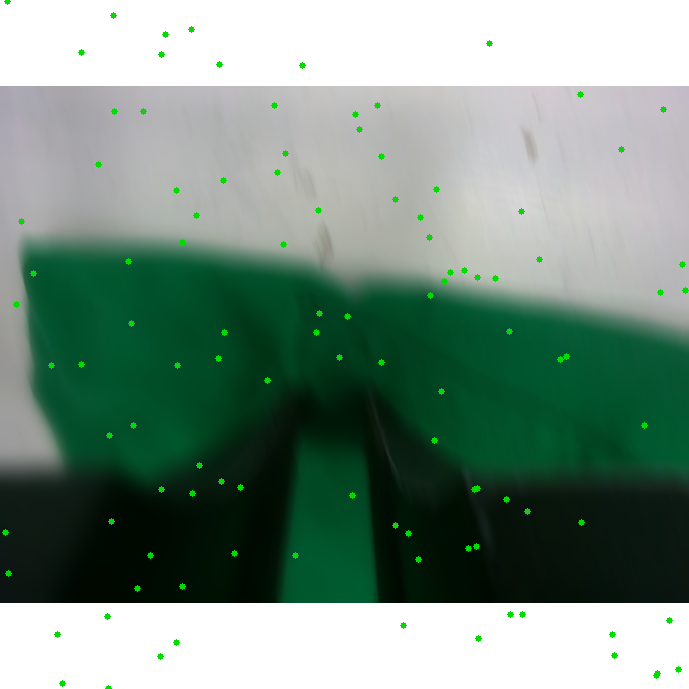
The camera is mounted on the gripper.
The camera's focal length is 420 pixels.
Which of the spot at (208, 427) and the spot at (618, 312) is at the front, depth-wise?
spot at (618, 312)
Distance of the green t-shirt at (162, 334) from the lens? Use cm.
15.2
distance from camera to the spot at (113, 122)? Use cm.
13.7
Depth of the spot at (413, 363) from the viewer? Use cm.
14.5
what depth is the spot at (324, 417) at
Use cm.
15.9
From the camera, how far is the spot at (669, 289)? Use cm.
13.3
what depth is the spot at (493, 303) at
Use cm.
13.8
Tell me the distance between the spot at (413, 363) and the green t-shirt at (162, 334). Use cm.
9.1
